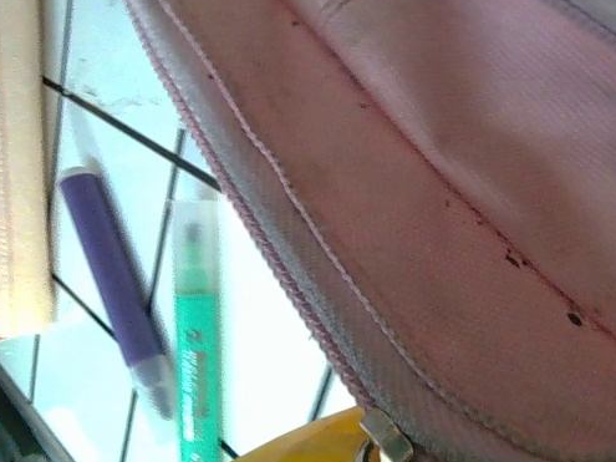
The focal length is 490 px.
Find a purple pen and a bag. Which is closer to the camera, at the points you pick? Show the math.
Purple pen: at (141, 348), depth ≈ 21.2 cm
Bag: at (495, 157), depth ≈ 12.3 cm
Comparison: 12.3 < 21.2
Answer: bag
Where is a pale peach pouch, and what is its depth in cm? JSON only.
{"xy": [16, 288], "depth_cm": 25.4}
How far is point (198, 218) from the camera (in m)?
0.188
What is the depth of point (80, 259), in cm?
25.1
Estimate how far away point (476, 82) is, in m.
0.126
